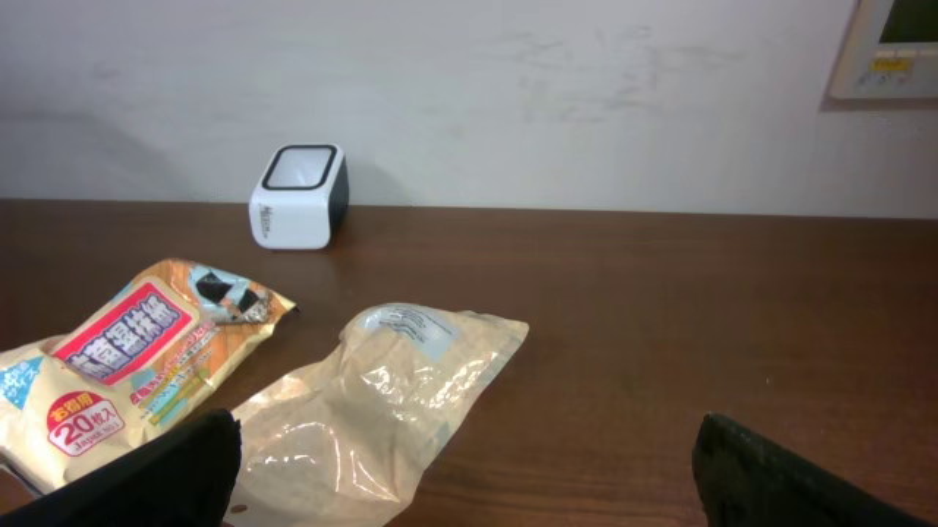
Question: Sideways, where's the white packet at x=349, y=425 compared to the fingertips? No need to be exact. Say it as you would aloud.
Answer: Left by seven centimetres.

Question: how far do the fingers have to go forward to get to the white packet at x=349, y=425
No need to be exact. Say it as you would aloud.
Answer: Thirteen centimetres.

